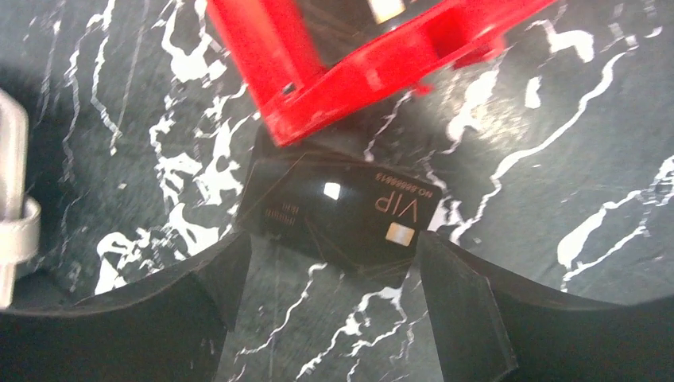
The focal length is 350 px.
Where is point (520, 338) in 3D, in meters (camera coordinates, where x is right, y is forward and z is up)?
(0.035, 0.066, -0.028)

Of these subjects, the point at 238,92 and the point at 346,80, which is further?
the point at 238,92

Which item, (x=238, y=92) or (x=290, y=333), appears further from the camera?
(x=290, y=333)

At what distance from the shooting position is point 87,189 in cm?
17.8

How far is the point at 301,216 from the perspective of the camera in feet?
0.529

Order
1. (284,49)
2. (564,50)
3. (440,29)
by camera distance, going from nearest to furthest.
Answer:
(440,29)
(284,49)
(564,50)

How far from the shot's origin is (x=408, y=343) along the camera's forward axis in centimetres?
17.1

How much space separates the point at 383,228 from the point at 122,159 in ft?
0.434

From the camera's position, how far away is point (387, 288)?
0.539 ft

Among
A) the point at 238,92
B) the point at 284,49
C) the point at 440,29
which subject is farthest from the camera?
the point at 238,92

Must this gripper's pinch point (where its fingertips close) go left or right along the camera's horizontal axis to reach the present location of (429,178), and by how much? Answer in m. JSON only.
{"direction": "right", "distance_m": 0.041}

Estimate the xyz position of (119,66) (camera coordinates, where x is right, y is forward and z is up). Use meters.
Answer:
(-0.100, 0.156, 0.058)

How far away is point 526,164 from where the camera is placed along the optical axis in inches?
5.43

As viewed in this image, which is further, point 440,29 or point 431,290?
point 431,290

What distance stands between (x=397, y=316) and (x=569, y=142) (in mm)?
107

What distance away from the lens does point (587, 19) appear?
121 millimetres

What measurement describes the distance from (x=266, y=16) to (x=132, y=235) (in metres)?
0.142

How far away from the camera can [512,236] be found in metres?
0.147

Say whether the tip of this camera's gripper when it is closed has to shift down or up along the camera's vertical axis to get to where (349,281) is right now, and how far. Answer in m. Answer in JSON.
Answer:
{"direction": "down", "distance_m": 0.023}

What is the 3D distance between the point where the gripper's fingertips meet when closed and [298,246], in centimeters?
2.5

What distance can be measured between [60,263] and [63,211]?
0.111 feet

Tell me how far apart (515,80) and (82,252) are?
232 mm

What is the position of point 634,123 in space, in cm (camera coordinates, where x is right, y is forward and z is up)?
(11.1, 12.7, 2.6)

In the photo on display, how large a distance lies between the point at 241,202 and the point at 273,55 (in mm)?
83

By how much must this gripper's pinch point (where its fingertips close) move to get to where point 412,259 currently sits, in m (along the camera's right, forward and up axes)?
(0.036, 0.009, -0.011)

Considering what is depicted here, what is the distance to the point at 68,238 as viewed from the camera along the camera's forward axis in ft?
0.622

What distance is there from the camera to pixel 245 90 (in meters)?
0.149
